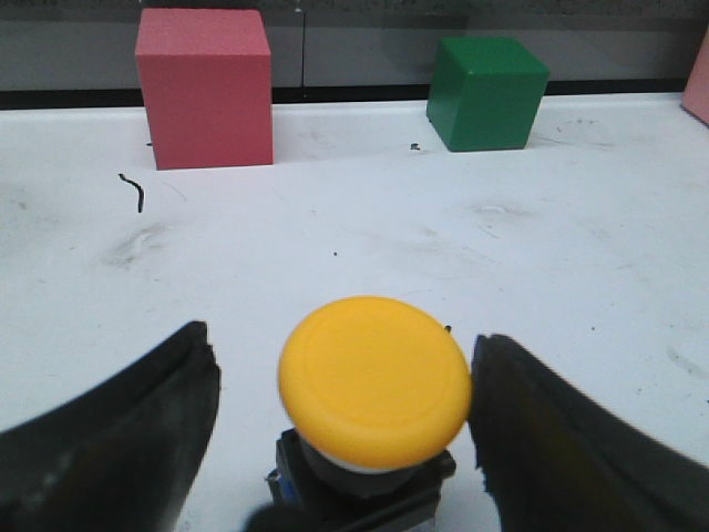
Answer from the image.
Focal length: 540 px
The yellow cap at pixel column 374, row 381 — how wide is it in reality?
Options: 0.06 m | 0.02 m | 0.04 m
0.04 m
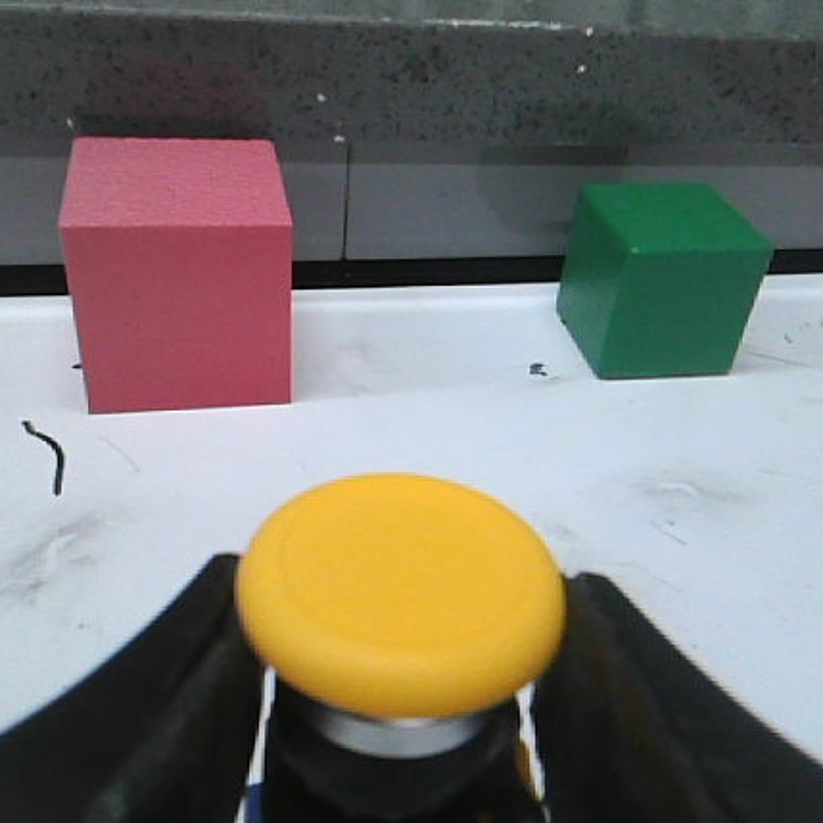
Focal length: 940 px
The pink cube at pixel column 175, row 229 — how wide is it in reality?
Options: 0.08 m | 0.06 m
0.06 m
